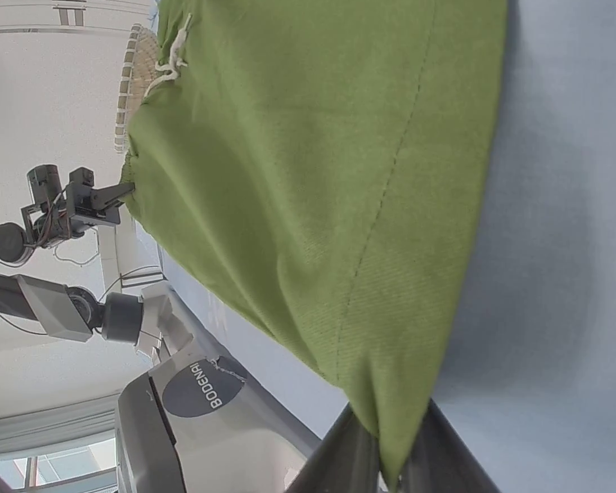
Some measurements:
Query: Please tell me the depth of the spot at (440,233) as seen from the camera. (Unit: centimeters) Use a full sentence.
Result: The camera's distance to the spot at (440,233) comes out to 6.5 cm.
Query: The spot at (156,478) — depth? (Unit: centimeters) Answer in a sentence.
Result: The distance from the camera to the spot at (156,478) is 15.7 cm.
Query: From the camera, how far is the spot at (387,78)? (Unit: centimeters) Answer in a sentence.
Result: The photo places the spot at (387,78) at a depth of 7.7 cm.
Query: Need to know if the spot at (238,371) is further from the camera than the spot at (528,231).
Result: Yes.
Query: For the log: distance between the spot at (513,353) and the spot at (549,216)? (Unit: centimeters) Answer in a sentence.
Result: The distance separating the spot at (513,353) and the spot at (549,216) is roughly 3.5 cm.
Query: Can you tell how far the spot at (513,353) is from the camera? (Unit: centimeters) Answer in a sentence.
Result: The distance from the camera to the spot at (513,353) is 5.7 cm.
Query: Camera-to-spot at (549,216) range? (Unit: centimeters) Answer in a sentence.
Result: The distance between the lens and the spot at (549,216) is 4.9 cm.
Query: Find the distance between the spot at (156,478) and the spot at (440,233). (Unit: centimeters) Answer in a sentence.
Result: The segment joining the spot at (156,478) and the spot at (440,233) has a length of 22.5 cm.
